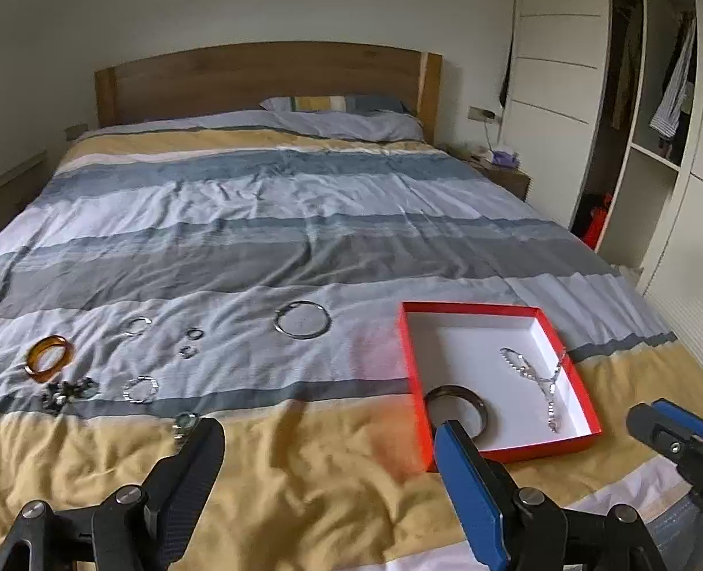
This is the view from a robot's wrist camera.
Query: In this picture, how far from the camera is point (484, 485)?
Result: Around 0.076 metres.
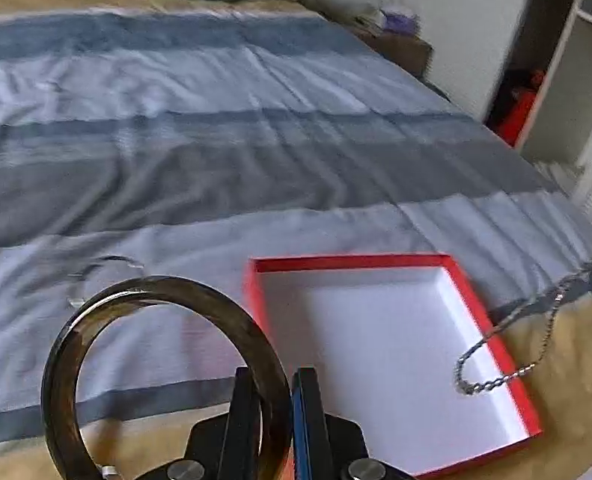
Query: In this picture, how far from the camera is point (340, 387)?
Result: Around 0.351 metres.
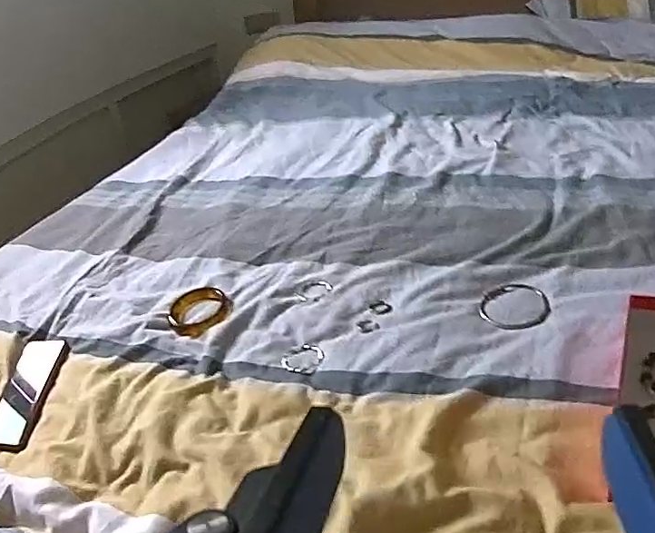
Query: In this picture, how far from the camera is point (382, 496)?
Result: Around 0.360 metres.
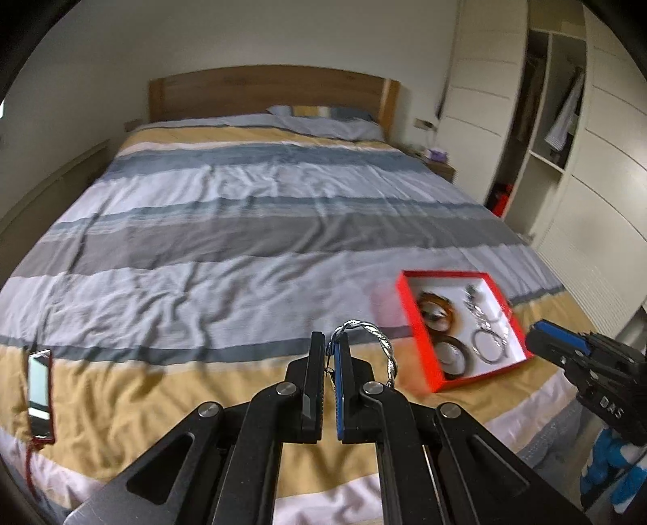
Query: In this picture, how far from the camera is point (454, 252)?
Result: Around 0.533 metres.
